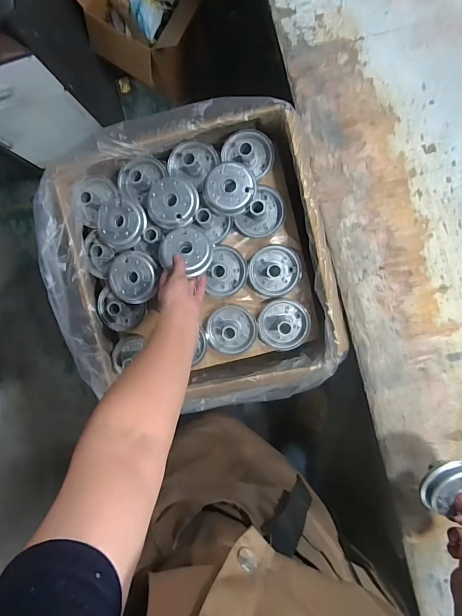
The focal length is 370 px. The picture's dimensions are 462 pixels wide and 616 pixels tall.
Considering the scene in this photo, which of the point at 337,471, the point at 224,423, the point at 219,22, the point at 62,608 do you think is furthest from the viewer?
the point at 219,22

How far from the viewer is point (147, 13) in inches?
45.51

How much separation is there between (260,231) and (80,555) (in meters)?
0.563

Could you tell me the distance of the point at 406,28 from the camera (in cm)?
63.8

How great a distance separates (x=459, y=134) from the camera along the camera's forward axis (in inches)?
24.48

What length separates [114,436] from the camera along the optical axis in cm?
32.6

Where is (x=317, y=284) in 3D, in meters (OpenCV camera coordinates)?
(0.145, -0.039, 0.629)

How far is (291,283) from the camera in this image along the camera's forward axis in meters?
0.684

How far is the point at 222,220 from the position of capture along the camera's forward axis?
68.5 centimetres

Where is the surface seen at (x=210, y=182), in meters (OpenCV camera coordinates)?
(-0.035, -0.216, 0.642)

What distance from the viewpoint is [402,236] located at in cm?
62.7

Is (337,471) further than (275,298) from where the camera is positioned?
Yes

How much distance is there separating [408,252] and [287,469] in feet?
1.472

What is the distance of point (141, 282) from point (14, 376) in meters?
1.103

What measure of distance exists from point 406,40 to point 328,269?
420mm

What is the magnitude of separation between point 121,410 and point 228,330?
322mm

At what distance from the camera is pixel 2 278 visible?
161.3 cm

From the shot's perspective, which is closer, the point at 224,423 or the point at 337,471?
the point at 224,423

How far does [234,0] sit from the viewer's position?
1.371 metres

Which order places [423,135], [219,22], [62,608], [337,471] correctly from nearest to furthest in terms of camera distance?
[62,608] → [423,135] → [337,471] → [219,22]

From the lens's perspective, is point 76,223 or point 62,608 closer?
point 62,608

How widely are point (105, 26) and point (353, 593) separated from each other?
1514 mm

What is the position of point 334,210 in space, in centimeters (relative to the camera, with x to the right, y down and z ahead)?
(17.8, -16.7, 63.9)
